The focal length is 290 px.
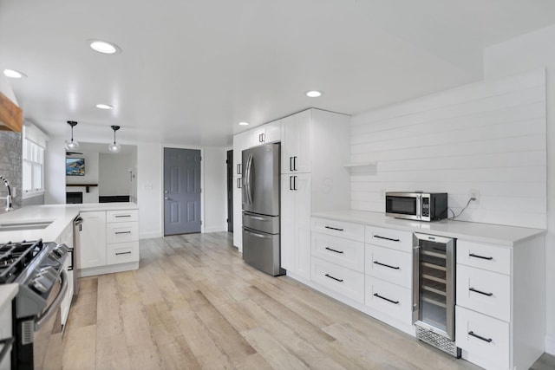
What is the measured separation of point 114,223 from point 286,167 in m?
2.40

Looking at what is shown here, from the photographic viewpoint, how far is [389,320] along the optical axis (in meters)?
2.42

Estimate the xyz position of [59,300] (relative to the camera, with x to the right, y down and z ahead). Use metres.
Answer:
(-0.93, 0.49, 1.22)

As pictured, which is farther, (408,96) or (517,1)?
(408,96)

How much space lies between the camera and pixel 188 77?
2.31 metres

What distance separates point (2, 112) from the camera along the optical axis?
1394 mm

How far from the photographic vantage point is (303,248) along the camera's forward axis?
3338mm

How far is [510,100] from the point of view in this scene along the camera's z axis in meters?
2.21

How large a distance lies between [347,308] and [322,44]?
231 centimetres

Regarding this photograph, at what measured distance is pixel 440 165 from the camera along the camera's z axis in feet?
8.83

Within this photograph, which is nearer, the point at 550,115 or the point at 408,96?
the point at 550,115

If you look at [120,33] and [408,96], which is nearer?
[120,33]

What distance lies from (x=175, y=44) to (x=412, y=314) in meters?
2.52

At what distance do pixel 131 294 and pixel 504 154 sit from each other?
3740mm

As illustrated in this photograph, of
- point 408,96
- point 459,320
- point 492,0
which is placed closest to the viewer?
point 492,0

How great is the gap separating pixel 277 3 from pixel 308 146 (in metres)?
1.95

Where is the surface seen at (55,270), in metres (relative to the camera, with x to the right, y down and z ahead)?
(-1.00, 0.39, 1.29)

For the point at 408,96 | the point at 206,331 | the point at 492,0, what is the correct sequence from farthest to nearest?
1. the point at 408,96
2. the point at 206,331
3. the point at 492,0

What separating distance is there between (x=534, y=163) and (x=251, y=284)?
112 inches

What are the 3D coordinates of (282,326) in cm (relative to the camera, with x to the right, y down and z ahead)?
(4, 118, 239)

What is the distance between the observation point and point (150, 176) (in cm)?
612

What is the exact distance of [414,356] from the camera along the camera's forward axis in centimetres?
197

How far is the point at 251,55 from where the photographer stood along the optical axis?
1935 mm
